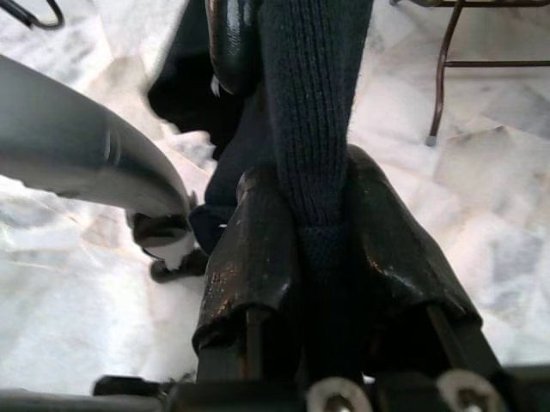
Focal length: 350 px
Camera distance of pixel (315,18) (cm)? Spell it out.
six centimetres
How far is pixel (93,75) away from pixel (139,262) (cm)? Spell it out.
sixty-one centimetres
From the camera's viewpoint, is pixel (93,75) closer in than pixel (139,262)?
no
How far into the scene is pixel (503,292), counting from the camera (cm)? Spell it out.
seventy-nine centimetres
